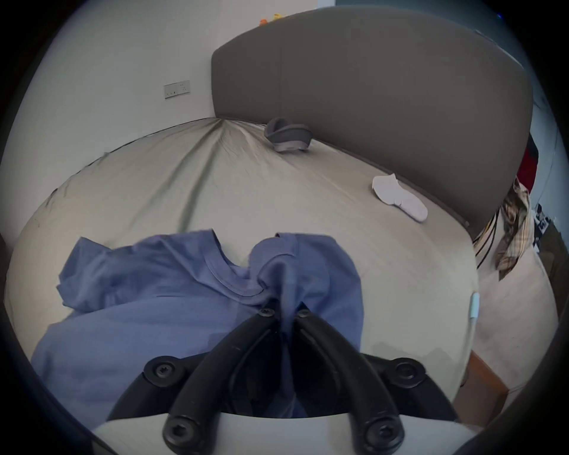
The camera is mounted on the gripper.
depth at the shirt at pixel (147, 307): 13.0 centimetres
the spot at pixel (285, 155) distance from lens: 38.7 centimetres
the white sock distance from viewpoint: 27.1 centimetres
